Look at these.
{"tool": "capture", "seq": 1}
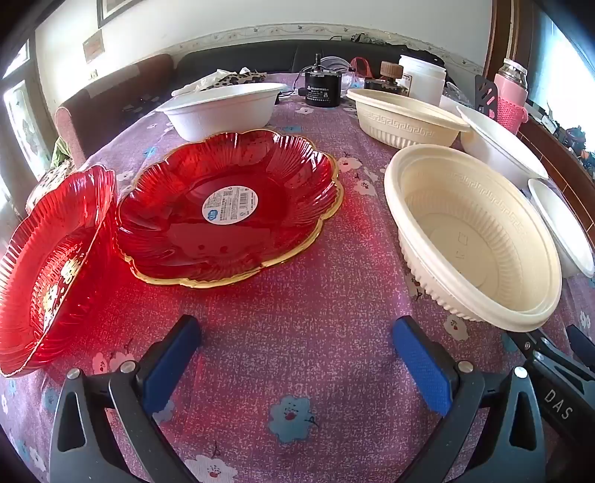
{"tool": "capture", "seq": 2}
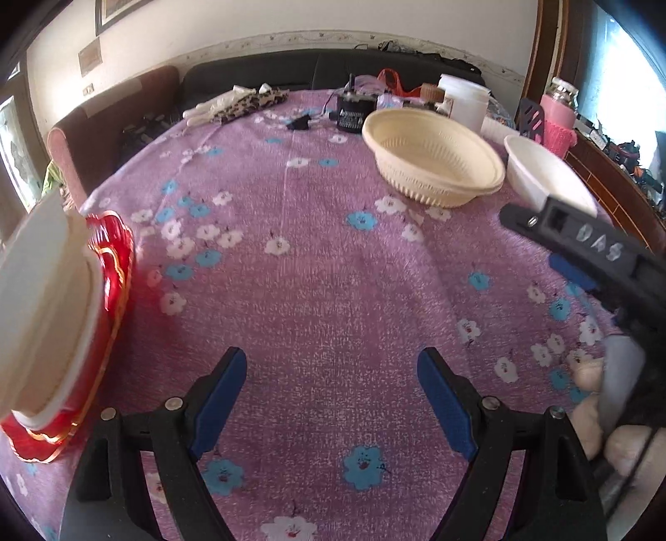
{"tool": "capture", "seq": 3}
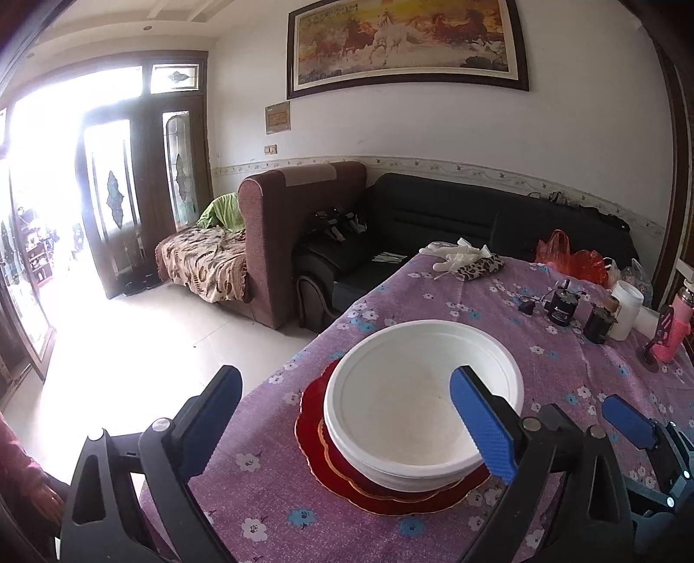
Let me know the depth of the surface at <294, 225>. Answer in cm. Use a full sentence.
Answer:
The distance between the lens and the surface at <294, 225> is 136.4 cm.
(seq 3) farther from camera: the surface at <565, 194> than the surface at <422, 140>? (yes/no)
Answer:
no
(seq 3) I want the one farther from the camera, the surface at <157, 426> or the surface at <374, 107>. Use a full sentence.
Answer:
Of the surface at <157, 426> and the surface at <374, 107>, the one with the larger depth is the surface at <374, 107>.
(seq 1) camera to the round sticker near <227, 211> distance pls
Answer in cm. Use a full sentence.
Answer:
The round sticker near <227, 211> is at a depth of 16.0 cm.
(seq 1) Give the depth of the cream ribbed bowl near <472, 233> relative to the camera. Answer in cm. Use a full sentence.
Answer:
The cream ribbed bowl near <472, 233> lies at roughly 14.9 cm from the camera.
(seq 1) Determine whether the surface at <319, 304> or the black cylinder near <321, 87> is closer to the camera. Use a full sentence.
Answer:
Of the surface at <319, 304> and the black cylinder near <321, 87>, the one in front from the camera's view is the surface at <319, 304>.
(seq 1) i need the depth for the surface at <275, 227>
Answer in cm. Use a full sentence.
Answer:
The surface at <275, 227> appears at a camera distance of 15.0 cm.
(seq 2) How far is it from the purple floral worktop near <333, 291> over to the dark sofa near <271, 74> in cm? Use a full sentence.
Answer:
The dark sofa near <271, 74> lies at a distance from the purple floral worktop near <333, 291> of about 143.3 cm.
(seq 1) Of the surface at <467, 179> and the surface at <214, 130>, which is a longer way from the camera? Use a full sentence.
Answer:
Looking at the surface at <467, 179> and the surface at <214, 130>, the one further back is the surface at <214, 130>.
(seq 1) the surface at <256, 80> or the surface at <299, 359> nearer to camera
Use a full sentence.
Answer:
The surface at <256, 80> and the surface at <299, 359> differ in depth, and the closer of them is the surface at <299, 359>.
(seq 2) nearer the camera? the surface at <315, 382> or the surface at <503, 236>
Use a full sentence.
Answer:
In the comparison between the surface at <315, 382> and the surface at <503, 236>, the closer to the camera is the surface at <315, 382>.
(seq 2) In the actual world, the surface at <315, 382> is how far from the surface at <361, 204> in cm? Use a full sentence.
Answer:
The surface at <361, 204> lies at a distance from the surface at <315, 382> of about 15.0 cm.
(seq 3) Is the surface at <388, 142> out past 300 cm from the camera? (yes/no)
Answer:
no
